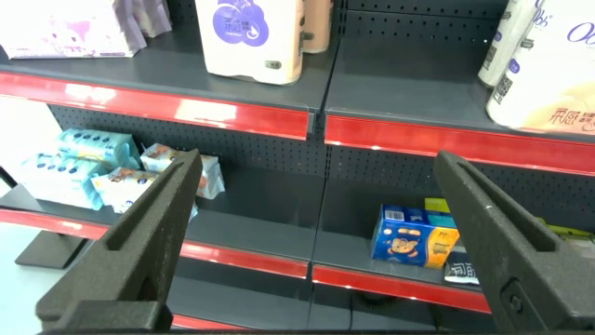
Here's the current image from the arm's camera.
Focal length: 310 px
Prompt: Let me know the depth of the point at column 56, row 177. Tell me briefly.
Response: About 720 millimetres from the camera.

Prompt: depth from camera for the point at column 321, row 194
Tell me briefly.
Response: It's about 812 millimetres away.

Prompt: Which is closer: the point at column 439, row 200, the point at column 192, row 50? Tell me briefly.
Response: Going with the point at column 192, row 50.

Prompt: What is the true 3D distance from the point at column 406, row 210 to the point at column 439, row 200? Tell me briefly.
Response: Looks like 208 millimetres.

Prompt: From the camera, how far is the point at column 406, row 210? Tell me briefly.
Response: Around 620 millimetres.

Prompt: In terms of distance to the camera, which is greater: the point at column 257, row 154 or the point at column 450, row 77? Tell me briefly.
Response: The point at column 257, row 154, it's more distant.

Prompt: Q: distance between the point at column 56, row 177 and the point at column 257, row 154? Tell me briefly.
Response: ~486 millimetres

